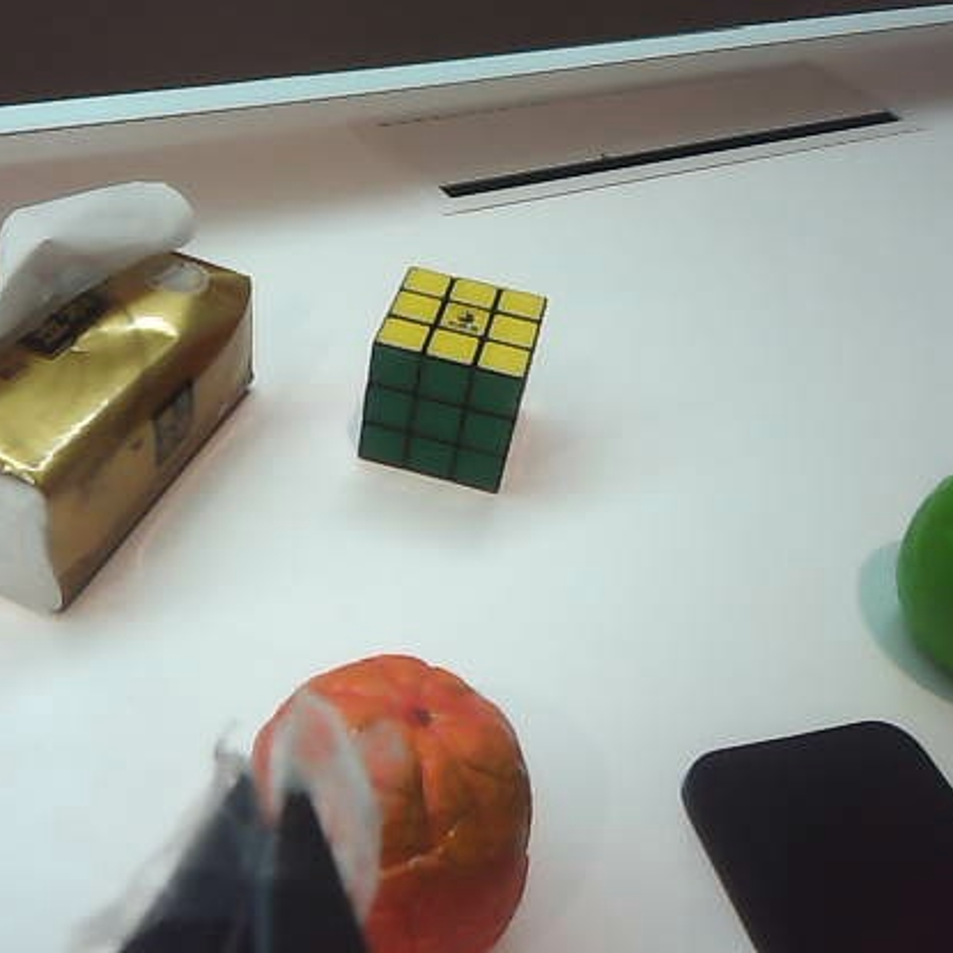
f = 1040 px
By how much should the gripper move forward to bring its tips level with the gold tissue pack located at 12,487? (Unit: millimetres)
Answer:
194 millimetres
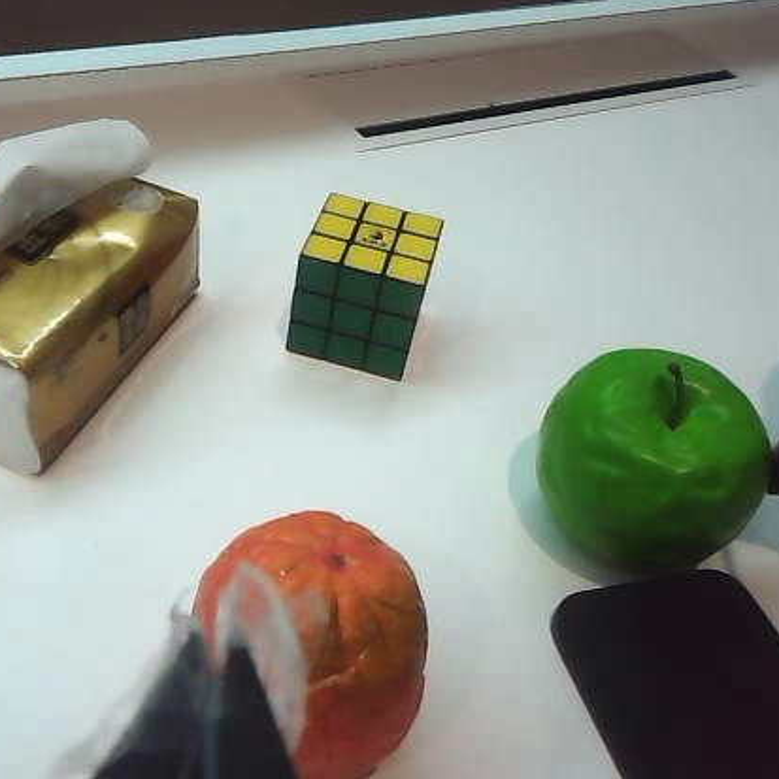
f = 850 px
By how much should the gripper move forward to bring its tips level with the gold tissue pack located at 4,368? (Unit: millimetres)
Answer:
195 millimetres
